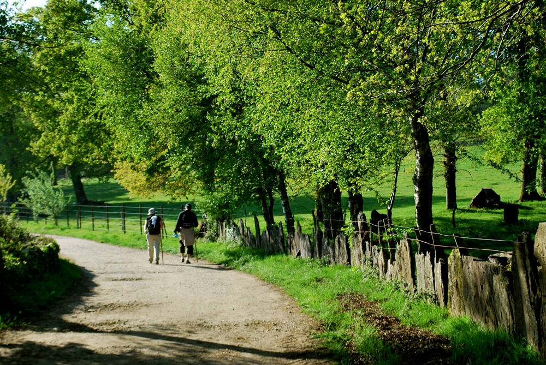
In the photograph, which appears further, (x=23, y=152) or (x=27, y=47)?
(x=23, y=152)

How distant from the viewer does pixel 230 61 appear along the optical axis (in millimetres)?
14016

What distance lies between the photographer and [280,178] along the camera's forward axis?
55.7ft

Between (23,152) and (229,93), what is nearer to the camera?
(229,93)

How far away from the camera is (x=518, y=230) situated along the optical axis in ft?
54.1

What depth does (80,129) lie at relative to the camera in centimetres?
2742

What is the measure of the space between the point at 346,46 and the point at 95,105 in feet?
62.6

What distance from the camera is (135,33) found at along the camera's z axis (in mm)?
23453

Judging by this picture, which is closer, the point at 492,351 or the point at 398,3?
the point at 492,351

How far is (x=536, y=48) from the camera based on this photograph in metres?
9.07

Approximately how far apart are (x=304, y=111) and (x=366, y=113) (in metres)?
1.71

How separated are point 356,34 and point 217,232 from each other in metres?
12.0

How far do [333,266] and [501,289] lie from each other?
640cm

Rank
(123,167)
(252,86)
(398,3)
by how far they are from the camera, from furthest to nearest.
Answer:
(123,167)
(252,86)
(398,3)

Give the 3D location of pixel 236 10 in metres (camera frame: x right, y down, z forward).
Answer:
(-0.89, -4.23, 12.45)

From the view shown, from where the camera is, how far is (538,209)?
832 inches

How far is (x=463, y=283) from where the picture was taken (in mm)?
6816

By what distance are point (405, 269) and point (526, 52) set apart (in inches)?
168

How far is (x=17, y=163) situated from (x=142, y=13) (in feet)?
94.9

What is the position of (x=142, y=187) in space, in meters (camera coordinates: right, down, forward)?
(-7.43, 0.31, 28.95)

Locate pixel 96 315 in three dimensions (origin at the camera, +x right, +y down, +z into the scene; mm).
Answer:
(-3173, 2391, 9141)

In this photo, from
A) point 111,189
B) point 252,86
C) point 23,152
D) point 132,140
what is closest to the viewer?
point 252,86

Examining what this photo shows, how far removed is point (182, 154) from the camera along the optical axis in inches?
738
